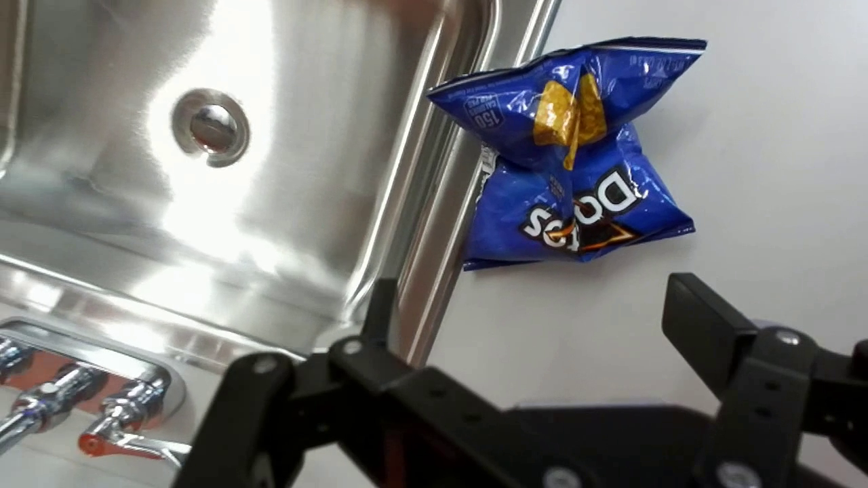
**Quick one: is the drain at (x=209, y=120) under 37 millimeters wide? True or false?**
false

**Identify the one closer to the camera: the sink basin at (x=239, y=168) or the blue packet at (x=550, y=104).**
the blue packet

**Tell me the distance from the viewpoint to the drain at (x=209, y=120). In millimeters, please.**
approximately 424 millimeters

